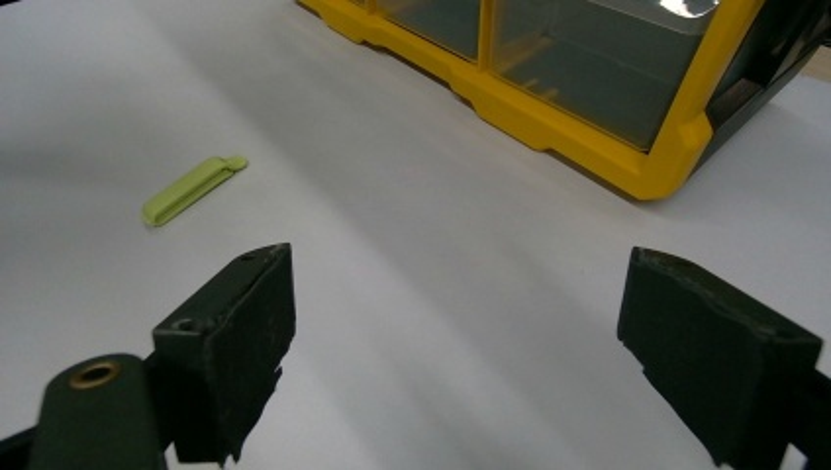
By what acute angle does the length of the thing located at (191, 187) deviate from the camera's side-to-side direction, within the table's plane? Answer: 52 degrees
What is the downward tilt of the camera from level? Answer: 52 degrees
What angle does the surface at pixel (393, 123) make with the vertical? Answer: 90 degrees
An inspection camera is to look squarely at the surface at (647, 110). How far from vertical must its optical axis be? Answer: 88 degrees
